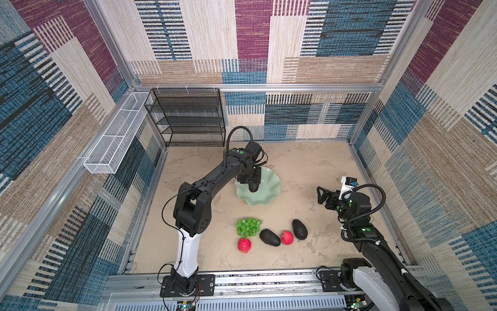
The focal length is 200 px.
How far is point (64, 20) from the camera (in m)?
0.608
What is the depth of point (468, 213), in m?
0.600
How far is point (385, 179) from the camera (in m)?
0.982
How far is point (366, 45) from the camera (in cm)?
83.8
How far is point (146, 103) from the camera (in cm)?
87.8
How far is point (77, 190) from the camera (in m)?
0.648
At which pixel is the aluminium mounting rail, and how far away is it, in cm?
(295, 283), 76.9 cm
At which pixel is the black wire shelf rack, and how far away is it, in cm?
(193, 117), 112.3 cm
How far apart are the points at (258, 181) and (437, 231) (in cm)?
67.1
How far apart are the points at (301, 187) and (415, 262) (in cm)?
54.5
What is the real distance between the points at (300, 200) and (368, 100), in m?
0.656
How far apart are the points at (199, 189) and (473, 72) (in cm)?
86.4
